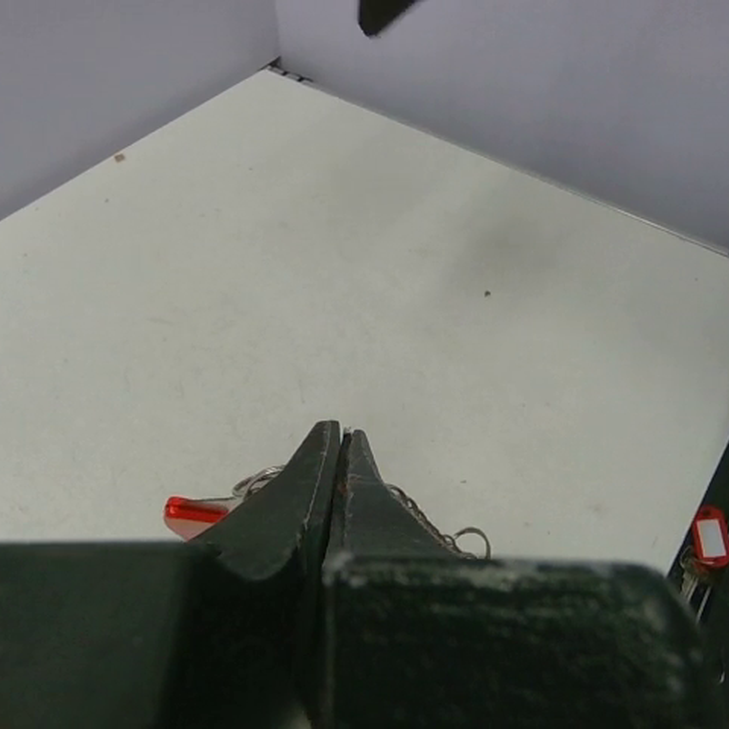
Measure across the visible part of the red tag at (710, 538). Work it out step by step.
Real span ≈ 4.4 cm
Edge pixels: (705, 506), (716, 567)
Span in pixels = sqrt((716 - 705)^2 + (567 - 506)^2) = 62 px
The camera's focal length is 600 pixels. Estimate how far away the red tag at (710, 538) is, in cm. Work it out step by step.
Depth = focal length * real span / span in pixels = 600 * 4.4 / 62 = 42.6 cm
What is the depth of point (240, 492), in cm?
43.8
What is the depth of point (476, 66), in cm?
67.4
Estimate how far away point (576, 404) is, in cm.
48.5
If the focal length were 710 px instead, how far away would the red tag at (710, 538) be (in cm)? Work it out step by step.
Depth = focal length * real span / span in pixels = 710 * 4.4 / 62 = 50.4 cm
